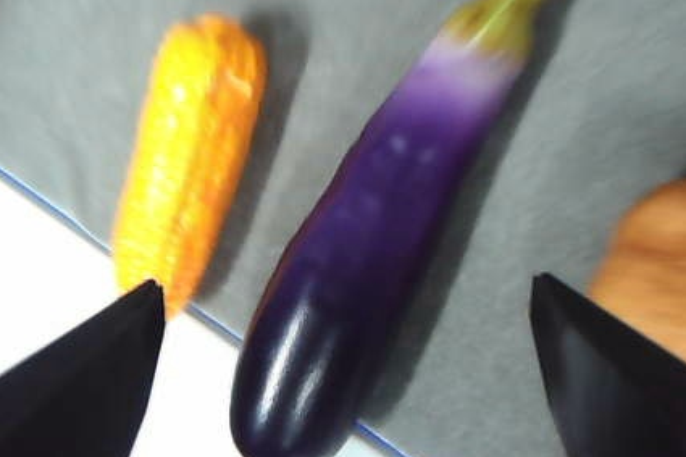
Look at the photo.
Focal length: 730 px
From the jaws, how far left or right is the eggplant seen at column 373, row 223? Answer: right: 0.3 in
Compute the depth of the eggplant seen at column 373, row 223 in camera coordinates. Answer: 9.8 in
